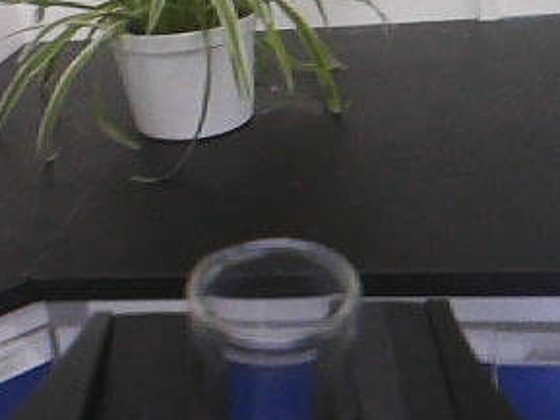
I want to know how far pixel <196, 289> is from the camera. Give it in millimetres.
Roughly 109 millimetres
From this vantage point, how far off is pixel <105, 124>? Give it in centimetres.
Roughly 105.8 centimetres
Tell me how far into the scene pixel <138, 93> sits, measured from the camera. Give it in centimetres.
Roughly 104.6 centimetres
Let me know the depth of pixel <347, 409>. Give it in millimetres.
Roughly 97 millimetres
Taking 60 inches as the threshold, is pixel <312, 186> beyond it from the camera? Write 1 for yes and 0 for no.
0
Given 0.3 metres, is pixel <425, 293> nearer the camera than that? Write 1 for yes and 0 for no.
0
